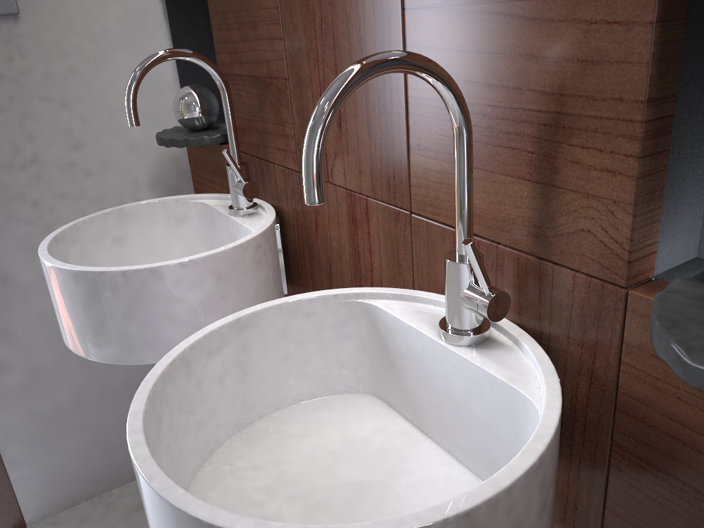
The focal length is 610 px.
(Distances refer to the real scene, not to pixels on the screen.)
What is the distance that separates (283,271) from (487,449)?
0.59m

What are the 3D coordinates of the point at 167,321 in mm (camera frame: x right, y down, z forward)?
(-291, 90, 960)

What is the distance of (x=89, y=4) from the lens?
1358 mm

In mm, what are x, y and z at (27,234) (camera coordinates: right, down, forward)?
(-757, -68, 1424)

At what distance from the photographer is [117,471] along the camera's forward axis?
172 centimetres

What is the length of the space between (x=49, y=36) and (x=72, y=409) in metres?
0.92

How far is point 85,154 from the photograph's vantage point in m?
1.44

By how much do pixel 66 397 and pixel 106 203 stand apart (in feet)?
1.70

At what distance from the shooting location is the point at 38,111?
4.47 ft

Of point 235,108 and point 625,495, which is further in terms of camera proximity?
point 235,108

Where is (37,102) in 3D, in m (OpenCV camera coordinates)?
(-0.70, -0.36, 1.36)

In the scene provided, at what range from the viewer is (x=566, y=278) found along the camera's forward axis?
0.60 meters

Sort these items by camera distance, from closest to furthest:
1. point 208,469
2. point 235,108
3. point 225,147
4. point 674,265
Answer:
point 674,265, point 208,469, point 235,108, point 225,147

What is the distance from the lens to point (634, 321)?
0.55 meters

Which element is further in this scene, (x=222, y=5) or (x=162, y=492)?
(x=222, y=5)

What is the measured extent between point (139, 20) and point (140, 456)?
3.96 ft

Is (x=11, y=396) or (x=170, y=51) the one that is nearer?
(x=170, y=51)

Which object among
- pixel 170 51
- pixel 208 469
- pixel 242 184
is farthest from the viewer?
pixel 242 184

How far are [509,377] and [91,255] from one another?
92 cm

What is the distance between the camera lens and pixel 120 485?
1.74 m

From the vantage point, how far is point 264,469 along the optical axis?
0.72m

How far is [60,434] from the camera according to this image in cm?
160

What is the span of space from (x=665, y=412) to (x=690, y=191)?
202 millimetres
